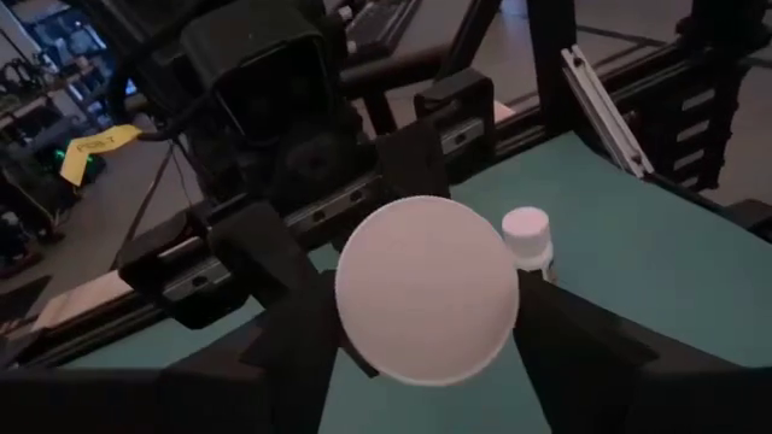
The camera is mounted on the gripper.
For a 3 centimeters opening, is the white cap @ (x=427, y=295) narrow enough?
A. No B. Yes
A. No
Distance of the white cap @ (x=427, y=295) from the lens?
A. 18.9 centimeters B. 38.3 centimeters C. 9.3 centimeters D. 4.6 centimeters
C. 9.3 centimeters
